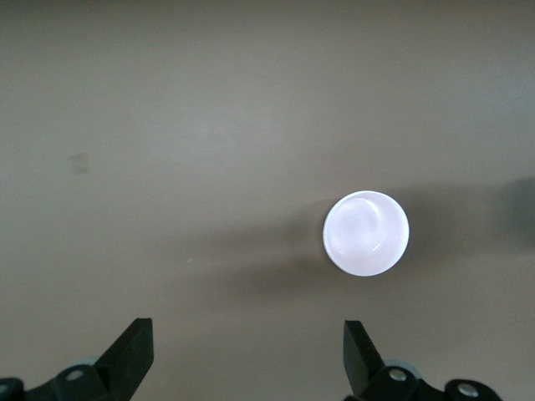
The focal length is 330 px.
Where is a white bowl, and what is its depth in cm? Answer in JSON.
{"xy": [366, 225], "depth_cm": 48.8}
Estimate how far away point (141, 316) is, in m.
0.486
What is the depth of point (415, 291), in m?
0.512
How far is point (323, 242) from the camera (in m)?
0.494
